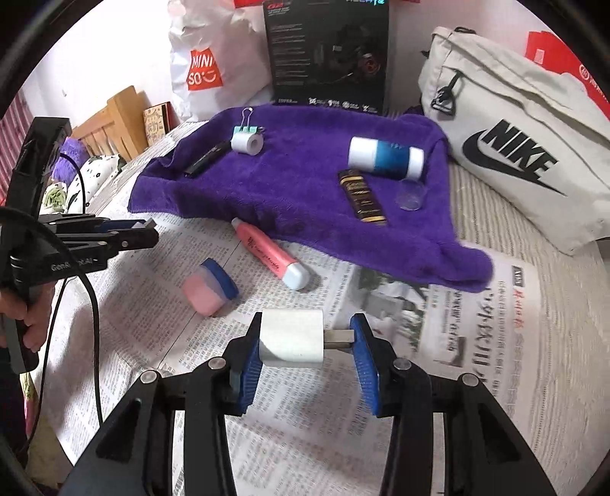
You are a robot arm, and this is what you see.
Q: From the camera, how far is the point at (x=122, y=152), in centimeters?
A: Maybe 77.0 centimeters.
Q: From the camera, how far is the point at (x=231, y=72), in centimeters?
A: Maybe 29.2 centimeters.
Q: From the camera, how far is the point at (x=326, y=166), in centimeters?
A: Maybe 24.5 centimeters.
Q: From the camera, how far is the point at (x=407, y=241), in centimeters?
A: Maybe 14.0 centimeters.
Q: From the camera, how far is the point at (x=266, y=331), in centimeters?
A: Maybe 9.9 centimeters.
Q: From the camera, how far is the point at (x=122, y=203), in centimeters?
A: Maybe 25.6 centimeters.
